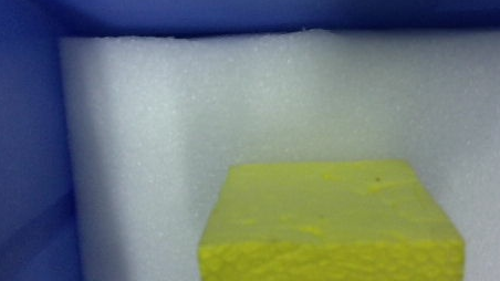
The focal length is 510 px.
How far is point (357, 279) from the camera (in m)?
0.11
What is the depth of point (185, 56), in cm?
17.0
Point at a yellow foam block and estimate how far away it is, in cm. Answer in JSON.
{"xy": [331, 264], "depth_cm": 11.2}
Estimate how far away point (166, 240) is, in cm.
17.8
